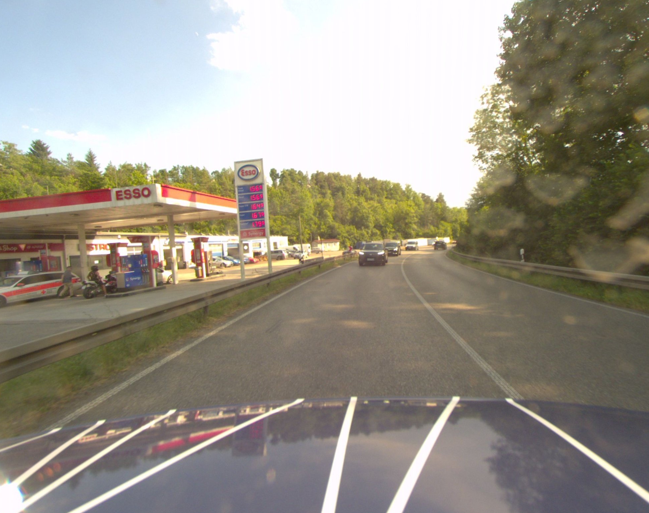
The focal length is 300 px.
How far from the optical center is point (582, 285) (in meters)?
8.43

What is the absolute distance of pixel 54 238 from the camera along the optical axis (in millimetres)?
25805

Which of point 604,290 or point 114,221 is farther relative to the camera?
point 114,221

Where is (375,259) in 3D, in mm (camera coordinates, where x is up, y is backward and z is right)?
(-191, -20613, 3704)

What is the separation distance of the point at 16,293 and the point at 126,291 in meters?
4.72

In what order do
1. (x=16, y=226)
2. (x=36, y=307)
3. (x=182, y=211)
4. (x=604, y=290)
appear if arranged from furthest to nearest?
(x=16, y=226)
(x=182, y=211)
(x=36, y=307)
(x=604, y=290)

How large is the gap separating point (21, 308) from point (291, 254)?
4395 centimetres

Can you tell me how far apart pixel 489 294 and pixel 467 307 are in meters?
2.29

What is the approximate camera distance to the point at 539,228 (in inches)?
590

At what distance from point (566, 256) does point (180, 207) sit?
57.9 feet

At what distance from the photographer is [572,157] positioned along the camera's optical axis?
47.9ft

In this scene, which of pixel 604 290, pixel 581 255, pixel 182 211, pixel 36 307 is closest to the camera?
pixel 604 290

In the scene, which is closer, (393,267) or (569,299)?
(569,299)

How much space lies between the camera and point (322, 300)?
9230mm

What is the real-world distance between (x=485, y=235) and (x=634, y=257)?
13.3 m

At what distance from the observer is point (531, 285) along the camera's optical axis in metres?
10.6

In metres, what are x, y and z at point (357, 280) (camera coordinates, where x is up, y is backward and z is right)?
(-1.07, -13.77, 1.59)

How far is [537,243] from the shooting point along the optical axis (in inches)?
570

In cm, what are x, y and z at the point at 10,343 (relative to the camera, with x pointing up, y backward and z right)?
(-238, -936, -851)

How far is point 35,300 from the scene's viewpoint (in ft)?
61.0

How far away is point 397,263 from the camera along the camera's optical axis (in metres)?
23.0

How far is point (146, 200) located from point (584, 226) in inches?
732

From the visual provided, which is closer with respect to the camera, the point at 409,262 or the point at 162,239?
the point at 409,262
